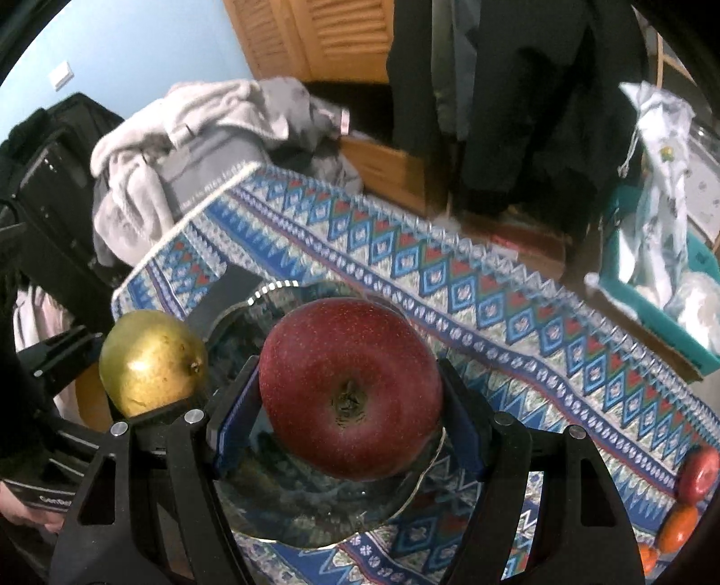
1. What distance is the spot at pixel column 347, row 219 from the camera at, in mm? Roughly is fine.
Roughly 357 mm.
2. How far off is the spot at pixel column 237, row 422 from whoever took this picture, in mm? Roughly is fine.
Roughly 79 mm.
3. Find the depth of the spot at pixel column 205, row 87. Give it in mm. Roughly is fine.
Roughly 426 mm.
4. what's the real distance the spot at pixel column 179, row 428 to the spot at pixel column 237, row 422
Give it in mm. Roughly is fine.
Roughly 20 mm.
